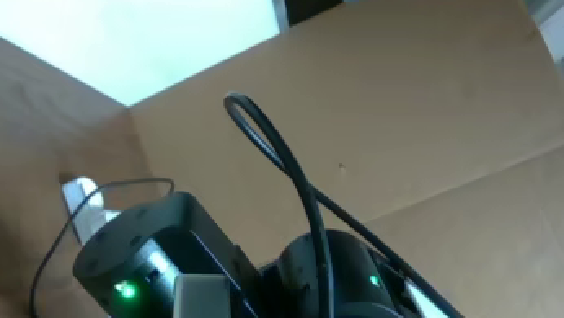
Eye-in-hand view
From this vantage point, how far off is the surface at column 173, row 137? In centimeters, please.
110.2 cm
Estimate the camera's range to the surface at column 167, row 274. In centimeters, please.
25.3 cm
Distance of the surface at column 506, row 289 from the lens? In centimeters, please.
95.6 cm
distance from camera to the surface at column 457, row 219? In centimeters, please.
98.7 cm
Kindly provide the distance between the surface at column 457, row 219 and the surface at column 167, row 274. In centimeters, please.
81.9 cm
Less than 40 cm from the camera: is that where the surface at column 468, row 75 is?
nope
